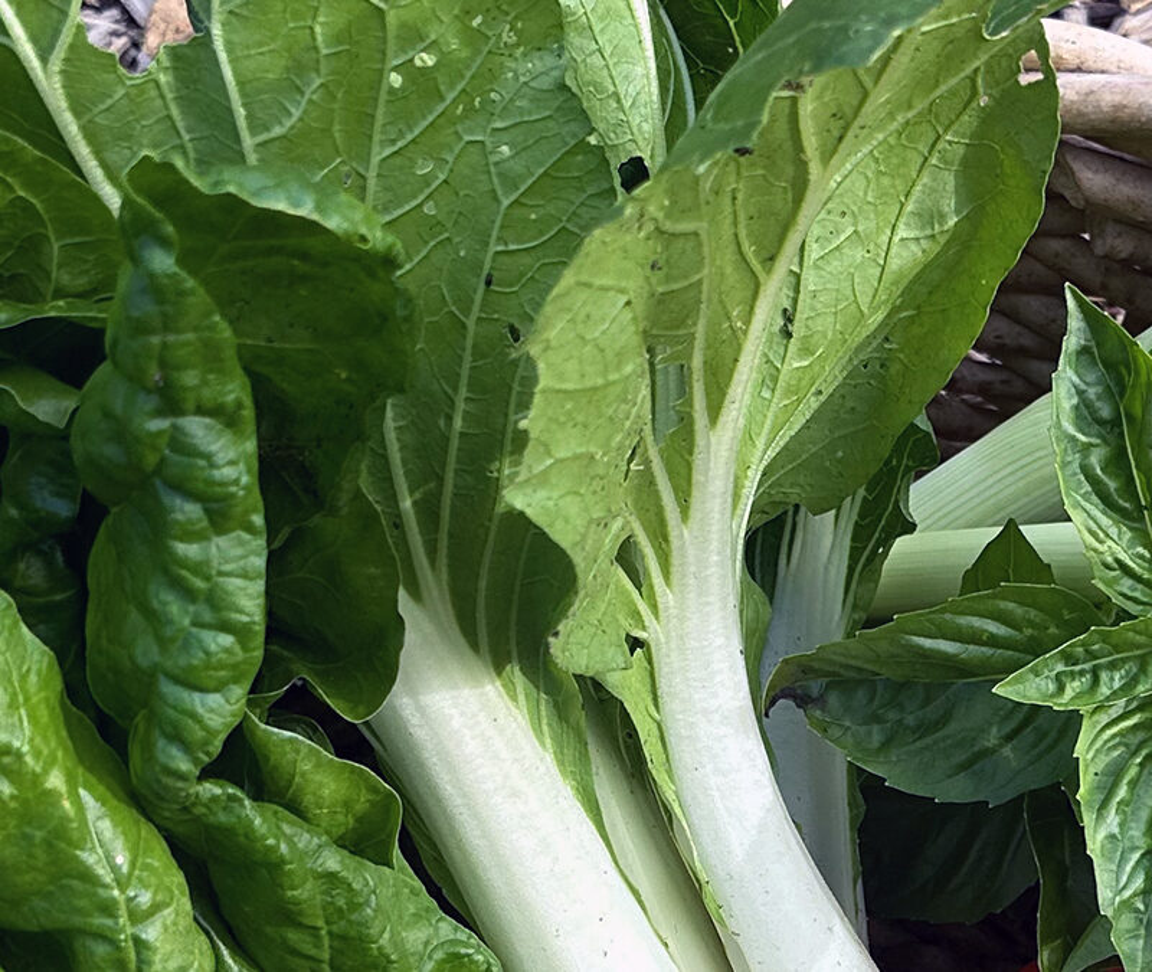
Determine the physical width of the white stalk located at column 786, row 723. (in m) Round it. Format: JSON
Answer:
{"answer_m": 0.03}
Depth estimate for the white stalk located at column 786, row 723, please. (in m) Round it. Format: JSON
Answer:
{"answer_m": 0.60}
